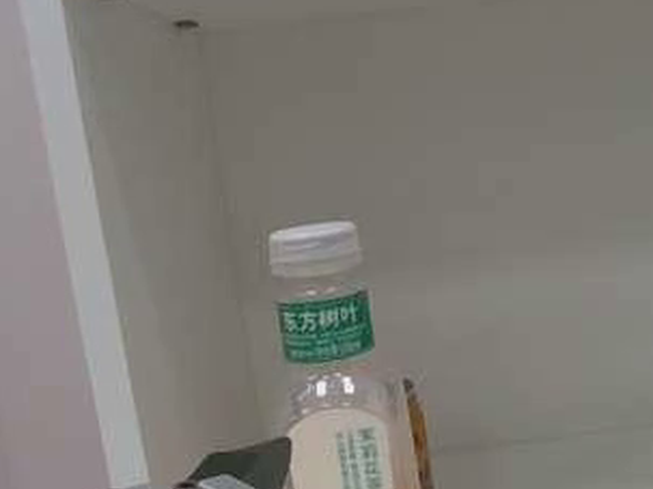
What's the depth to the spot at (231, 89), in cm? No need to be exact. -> 62 centimetres.
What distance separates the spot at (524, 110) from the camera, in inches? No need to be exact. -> 24 inches.
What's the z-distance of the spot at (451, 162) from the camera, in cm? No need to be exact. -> 61 centimetres.
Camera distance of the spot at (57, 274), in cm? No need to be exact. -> 65 centimetres.
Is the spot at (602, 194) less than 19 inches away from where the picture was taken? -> No.
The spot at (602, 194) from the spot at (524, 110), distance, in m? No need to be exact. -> 0.08 metres.
